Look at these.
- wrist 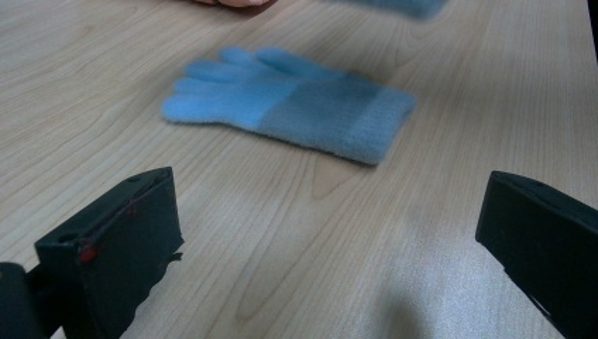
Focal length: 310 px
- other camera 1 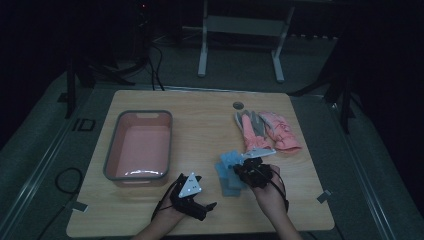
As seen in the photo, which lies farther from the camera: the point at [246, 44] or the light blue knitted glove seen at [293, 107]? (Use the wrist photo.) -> the point at [246, 44]
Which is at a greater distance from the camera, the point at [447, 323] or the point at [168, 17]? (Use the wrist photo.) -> the point at [168, 17]
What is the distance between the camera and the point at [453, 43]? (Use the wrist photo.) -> 9.3 in
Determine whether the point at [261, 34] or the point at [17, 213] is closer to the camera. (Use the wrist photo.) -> the point at [17, 213]
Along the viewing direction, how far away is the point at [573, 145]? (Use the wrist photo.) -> 6.6 in
